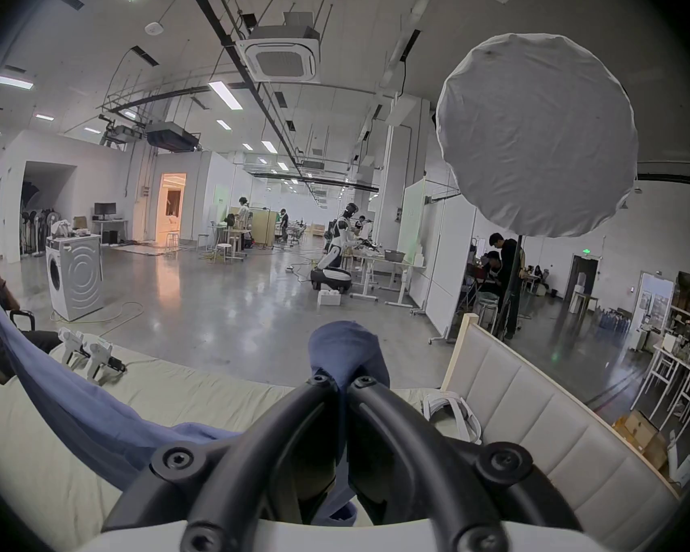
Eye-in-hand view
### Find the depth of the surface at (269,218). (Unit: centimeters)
629

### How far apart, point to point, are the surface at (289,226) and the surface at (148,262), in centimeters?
389

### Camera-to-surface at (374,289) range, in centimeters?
449

